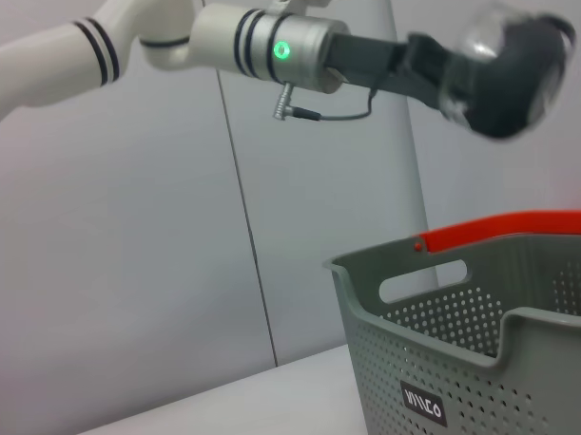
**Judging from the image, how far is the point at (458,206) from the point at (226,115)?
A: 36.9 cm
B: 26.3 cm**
A

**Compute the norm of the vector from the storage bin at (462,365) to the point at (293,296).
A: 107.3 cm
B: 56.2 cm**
B

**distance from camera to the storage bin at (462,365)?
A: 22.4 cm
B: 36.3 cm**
B

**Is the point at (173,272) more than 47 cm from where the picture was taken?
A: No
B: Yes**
B

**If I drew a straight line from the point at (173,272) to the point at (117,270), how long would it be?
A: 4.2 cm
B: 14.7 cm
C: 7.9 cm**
C

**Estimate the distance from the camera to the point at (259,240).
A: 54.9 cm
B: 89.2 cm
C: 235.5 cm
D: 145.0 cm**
B

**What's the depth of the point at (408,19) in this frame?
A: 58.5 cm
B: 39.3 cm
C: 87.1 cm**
C

